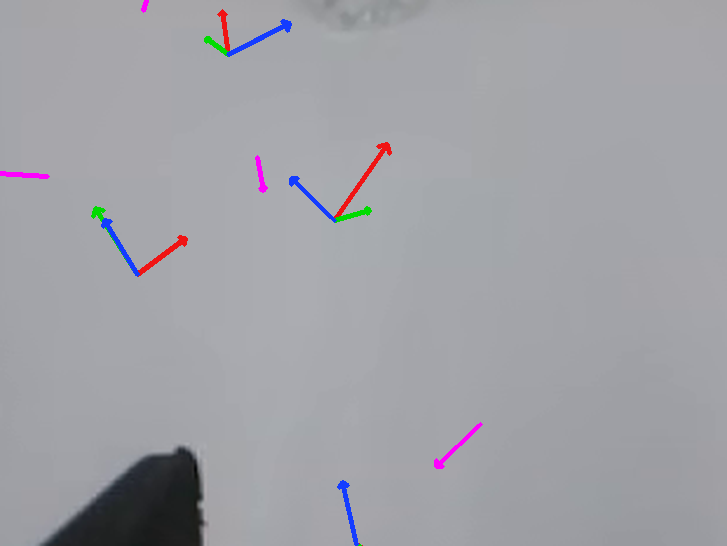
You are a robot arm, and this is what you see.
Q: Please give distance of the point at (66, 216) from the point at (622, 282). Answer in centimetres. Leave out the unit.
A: 20.3
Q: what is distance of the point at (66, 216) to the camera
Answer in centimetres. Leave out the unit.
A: 43.4
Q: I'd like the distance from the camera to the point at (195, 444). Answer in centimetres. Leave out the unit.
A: 37.7
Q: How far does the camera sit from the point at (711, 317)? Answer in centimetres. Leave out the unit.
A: 38.9
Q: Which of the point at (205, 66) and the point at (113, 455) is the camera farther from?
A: point at (205, 66)
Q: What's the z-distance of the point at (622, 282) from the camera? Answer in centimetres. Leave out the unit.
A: 40.0
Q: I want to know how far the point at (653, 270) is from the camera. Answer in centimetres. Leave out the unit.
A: 40.1
